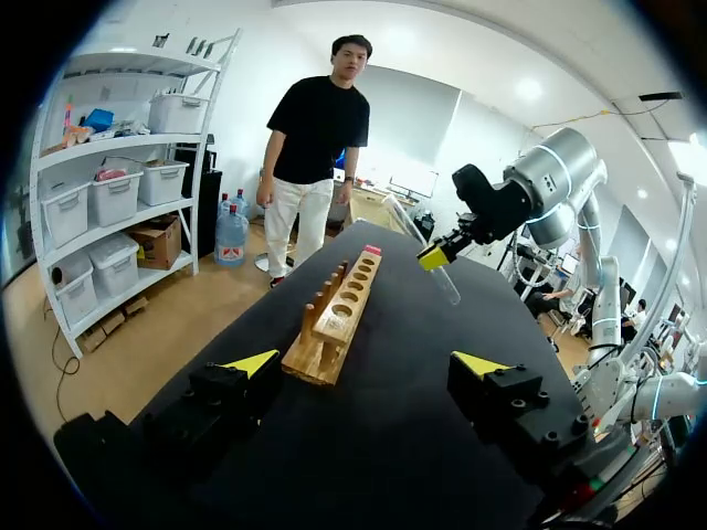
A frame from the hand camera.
Prompt: Camera distance of the rack at pixel (343,314)? Roughly is fine.
Response: around 25 cm

Prompt: How far does the camera sit from the point at (196,342)? Roughly is fine.
Response: around 97 cm

Prompt: hey which is further back, the point at (189,271) or the point at (297,393)
Response: the point at (189,271)

Prompt: Checking: how far is the point at (297,393) from the rack at pixel (343,314)? Roughly is fine.
Response: around 11 cm

Prompt: Need depth of the point at (323,337) from the camera. Roughly is fine.
Response: around 21 cm

